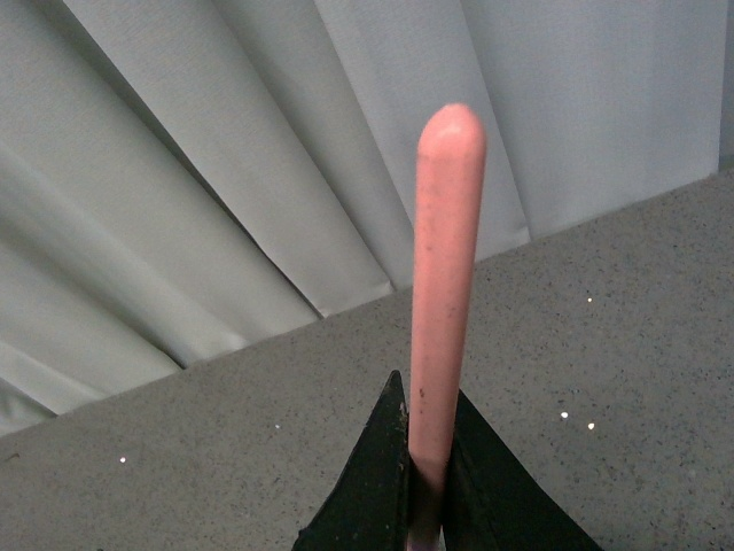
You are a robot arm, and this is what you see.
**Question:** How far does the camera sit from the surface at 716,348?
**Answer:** 305 mm

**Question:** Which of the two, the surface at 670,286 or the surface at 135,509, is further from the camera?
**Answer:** the surface at 135,509

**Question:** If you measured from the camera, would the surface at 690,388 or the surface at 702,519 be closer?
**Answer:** the surface at 702,519

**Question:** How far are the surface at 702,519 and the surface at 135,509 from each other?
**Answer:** 455 mm

